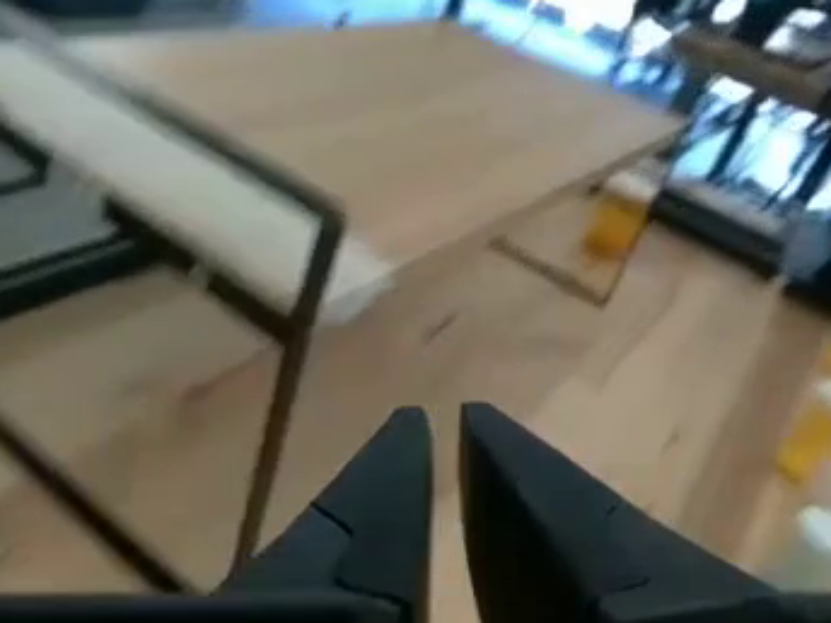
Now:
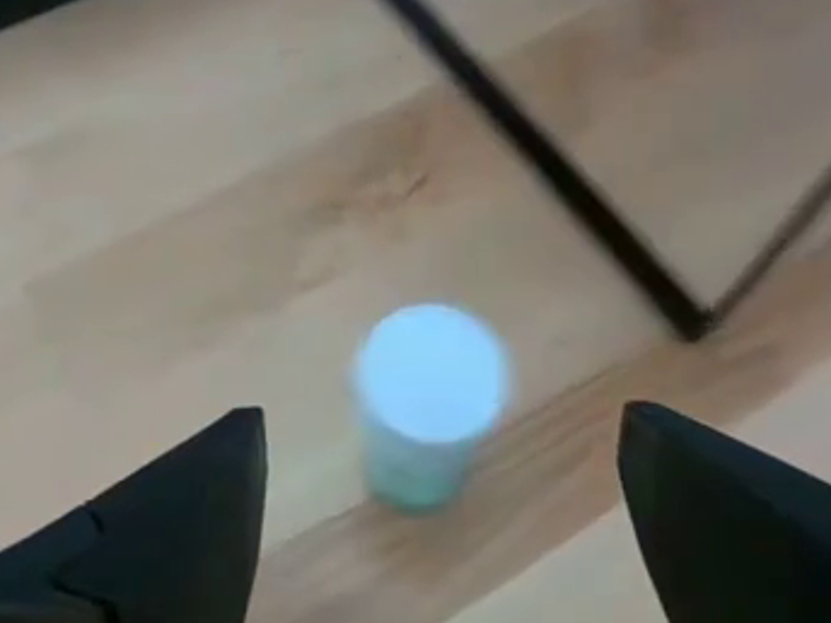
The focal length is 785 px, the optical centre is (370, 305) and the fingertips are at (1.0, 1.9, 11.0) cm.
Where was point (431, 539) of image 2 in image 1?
out of view
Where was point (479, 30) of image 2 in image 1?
[52, 438]
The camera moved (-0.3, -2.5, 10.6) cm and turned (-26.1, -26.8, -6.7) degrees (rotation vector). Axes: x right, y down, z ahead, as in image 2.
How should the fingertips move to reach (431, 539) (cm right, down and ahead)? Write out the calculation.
Same point in image 1: out of view, so can't triangulate
Depth ≈ 18.9 cm
Right of the camera = (x - centre x) * depth / focal length = (431 - 370) * 18.9 / 785 = 1.5 cm
Down from the camera = (y - centre y) * depth / focal length = (539 - 305) * 18.9 / 785 = 5.6 cm
Offset = (right, down, depth) - fingertips = (1.5, 5.6, 18.9) - (1.0, 1.9, 11.0) = (0.5, 3.7, 7.9) cm
Between the fingers? no
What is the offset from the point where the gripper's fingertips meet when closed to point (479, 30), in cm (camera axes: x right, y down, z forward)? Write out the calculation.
Same point in image 1: (52, 438)
Lens distortion: small, but the point shifts too little to triangulate reliably
Depth ≈ 26.7 cm
Right of the camera = (x - centre x) * depth / focal length = (479 - 370) * 26.7 / 785 = 3.7 cm
Down from the camera = (y - centre y) * depth / focal length = (30 - 305) * 26.7 / 785 = -9.4 cm
Offset = (right, down, depth) - fingertips = (3.7, -9.4, 26.7) - (1.0, 1.9, 11.0) = (2.7, -11.3, 15.7) cm
Between the fingers? no
